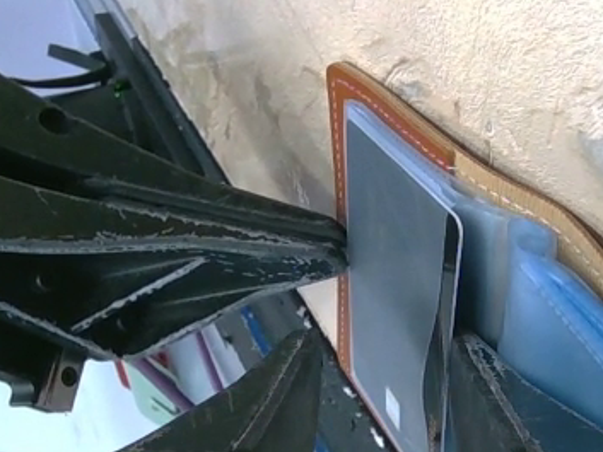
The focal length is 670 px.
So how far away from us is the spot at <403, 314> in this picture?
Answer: Estimated at 157 mm.
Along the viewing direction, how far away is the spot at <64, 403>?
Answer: 207 mm or so.
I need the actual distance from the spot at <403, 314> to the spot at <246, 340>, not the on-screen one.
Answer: About 202 mm.
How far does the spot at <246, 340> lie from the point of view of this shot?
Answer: That's 348 mm.
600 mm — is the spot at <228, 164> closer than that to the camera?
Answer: yes
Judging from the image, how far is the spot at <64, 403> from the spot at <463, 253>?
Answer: It's about 137 mm.
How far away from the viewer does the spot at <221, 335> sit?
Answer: Somewhere near 414 mm.
